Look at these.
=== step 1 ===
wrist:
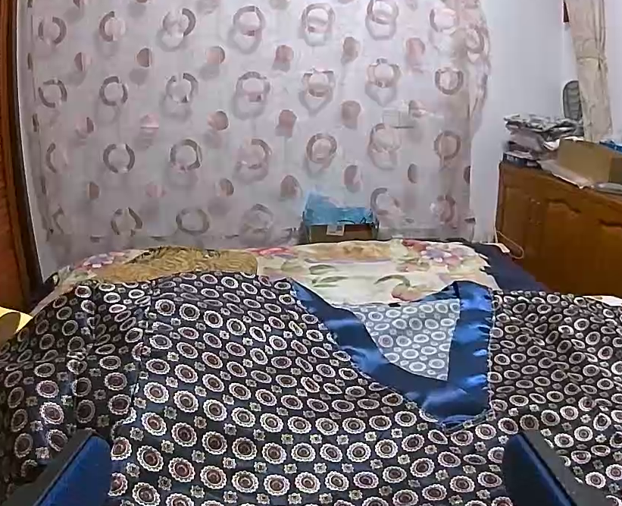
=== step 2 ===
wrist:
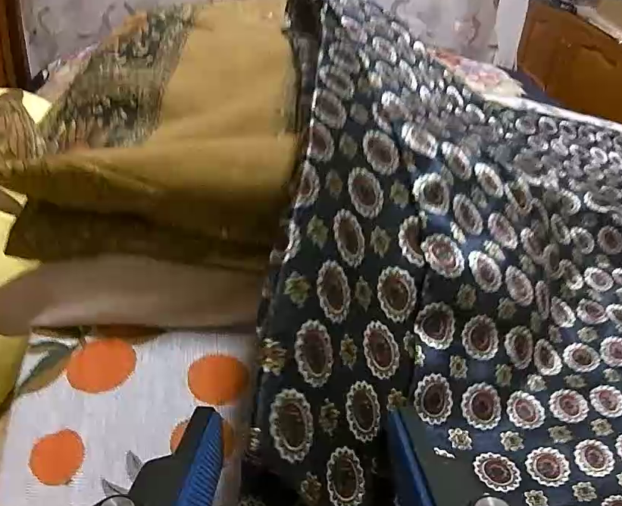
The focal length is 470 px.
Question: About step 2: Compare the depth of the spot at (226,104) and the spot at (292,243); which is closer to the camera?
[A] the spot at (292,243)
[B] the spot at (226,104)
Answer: [A] the spot at (292,243)

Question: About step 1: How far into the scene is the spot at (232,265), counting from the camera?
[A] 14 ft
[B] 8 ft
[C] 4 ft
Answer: [C] 4 ft

